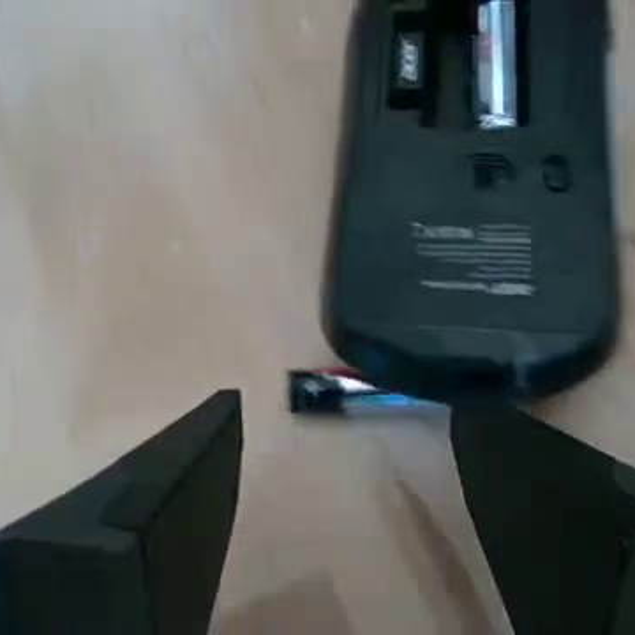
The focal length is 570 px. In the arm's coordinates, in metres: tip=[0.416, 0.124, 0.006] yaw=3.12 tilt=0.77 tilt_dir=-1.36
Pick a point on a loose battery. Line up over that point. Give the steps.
Loose battery: pixel (344, 392)
Spot straight below the gripper: (374, 437)
Error right in the picture ≈ -0.006 m
Error up in the picture ≈ 0.010 m
Picture right, in the arm's axes = (cos(yaw), sin(yaw)) = (cos(3.12), sin(3.12)) = (-1.000, 0.022)
Picture up, in the arm's axes = (-sin(yaw), cos(yaw)) = (-0.022, -1.000)
Move = error right × picture right + error up × picture up = -0.006 × (-1.000, 0.022) + 0.010 × (-0.022, -1.000) = (0.006, -0.010) m
Target = tip + move = (0.416, 0.124) + (0.006, -0.010) = (0.422, 0.114) m
Distance to move = √(0.006² + (-0.010)²) = 0.012 m
Already lined up (within 0.02 m)? 0.012 < 0.02, so yes
